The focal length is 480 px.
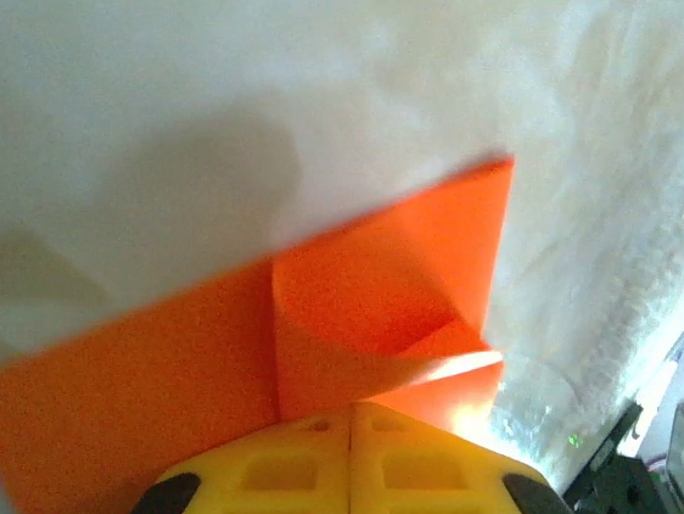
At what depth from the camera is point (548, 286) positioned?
0.15 meters

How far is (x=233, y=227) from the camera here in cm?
6.0

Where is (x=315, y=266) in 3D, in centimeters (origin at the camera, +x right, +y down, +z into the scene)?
(-0.4, 0.1, 7.2)

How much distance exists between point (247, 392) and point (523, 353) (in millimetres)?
117

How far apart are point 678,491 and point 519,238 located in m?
0.12

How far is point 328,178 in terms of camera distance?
0.223 ft

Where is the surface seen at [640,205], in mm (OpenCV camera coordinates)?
(125, -22, 197)

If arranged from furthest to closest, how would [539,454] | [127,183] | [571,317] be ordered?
[539,454] > [571,317] > [127,183]

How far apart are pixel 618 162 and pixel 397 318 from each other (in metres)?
0.11

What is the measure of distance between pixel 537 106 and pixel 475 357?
5.7 cm

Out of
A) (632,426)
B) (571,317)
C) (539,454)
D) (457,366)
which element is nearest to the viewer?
(457,366)

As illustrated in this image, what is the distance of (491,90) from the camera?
8.8 cm

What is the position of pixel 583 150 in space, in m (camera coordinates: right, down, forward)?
(0.067, -0.029, 0.130)

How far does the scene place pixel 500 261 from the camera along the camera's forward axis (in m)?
0.12

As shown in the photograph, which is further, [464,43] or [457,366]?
[457,366]

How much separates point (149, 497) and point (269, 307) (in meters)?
0.03

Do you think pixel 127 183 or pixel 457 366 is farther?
pixel 457 366

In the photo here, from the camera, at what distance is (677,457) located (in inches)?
6.20

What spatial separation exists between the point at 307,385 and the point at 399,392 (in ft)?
0.08

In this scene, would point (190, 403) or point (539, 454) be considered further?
point (539, 454)

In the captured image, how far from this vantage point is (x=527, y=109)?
100 mm

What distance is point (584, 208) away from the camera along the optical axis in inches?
5.87

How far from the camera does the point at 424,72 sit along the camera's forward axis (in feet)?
0.24
